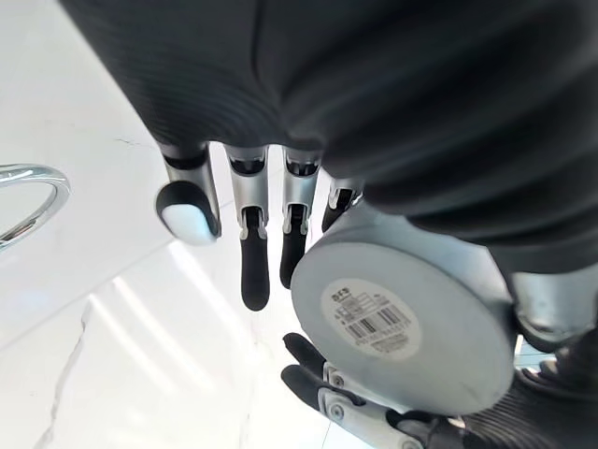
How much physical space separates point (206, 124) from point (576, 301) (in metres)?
0.103

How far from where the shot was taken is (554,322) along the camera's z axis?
0.080 metres

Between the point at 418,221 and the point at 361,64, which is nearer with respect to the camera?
the point at 361,64

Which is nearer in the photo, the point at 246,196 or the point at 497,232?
the point at 497,232

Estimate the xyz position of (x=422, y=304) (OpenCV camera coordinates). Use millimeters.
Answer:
(41, 25, 100)

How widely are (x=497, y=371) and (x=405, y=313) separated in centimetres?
3.4

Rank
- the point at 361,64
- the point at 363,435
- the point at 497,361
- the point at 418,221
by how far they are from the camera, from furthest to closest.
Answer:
the point at 363,435 → the point at 497,361 → the point at 418,221 → the point at 361,64

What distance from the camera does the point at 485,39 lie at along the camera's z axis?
39mm

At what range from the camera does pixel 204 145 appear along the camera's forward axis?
9.3 centimetres

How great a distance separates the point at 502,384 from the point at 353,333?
0.055 meters

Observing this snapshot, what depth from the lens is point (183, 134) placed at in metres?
0.078

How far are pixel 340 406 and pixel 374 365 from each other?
3.0 centimetres

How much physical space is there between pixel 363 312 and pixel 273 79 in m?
0.093

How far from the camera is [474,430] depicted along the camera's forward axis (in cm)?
12.0

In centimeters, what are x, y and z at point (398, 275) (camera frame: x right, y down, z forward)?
(3.2, 1.5, 10.0)

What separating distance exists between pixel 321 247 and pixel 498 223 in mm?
60

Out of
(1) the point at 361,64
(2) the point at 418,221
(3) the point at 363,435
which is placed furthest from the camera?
(3) the point at 363,435

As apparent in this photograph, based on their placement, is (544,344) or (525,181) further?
(544,344)

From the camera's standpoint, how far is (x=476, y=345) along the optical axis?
0.096 meters

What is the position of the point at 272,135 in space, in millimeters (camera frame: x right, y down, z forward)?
(-9, -25, 74)

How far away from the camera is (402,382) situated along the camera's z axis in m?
0.125

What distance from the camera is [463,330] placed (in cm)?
9.6

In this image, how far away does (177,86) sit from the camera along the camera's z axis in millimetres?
61
